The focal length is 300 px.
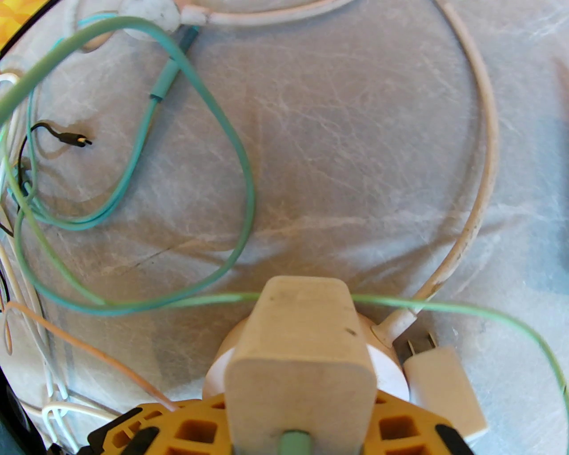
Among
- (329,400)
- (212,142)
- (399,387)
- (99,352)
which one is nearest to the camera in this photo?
(329,400)

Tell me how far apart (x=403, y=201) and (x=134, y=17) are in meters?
0.16

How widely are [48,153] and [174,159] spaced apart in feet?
0.34

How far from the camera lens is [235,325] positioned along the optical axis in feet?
0.48

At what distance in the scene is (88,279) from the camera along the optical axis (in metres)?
0.15

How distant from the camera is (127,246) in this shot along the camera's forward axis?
0.14 meters

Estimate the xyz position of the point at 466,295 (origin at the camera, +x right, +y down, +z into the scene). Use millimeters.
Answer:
(95, 27, 136)

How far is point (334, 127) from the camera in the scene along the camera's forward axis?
12.5 cm

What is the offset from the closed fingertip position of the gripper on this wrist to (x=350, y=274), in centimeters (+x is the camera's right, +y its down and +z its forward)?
(2.7, -3.5, 4.8)

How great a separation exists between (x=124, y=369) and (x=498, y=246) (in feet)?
0.77

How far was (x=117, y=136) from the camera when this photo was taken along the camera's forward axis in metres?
0.13

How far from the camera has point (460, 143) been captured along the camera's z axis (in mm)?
121

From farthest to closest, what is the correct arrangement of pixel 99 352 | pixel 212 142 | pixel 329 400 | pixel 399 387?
pixel 99 352, pixel 212 142, pixel 399 387, pixel 329 400

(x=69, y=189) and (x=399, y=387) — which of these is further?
(x=69, y=189)

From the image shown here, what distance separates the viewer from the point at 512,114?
11.4 cm

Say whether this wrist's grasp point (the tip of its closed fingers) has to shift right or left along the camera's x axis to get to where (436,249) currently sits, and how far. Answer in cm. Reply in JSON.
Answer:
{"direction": "right", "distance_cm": 7.0}

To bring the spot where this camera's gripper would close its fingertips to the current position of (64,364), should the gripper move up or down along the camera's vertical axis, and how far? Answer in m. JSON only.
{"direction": "down", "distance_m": 0.047}

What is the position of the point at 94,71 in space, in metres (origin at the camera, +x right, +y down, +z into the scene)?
(-0.118, -0.105, 0.124)

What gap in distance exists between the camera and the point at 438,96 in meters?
0.12

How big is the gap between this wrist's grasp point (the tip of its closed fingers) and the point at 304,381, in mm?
45

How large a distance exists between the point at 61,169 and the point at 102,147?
38 millimetres

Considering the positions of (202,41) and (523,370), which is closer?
(202,41)

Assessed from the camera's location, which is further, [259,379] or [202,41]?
[202,41]

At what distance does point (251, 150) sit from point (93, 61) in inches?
4.95

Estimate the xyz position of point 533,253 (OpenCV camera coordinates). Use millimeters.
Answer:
(145, 5, 128)

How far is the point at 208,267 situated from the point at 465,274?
13.1 cm

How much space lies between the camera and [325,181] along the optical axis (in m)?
0.13
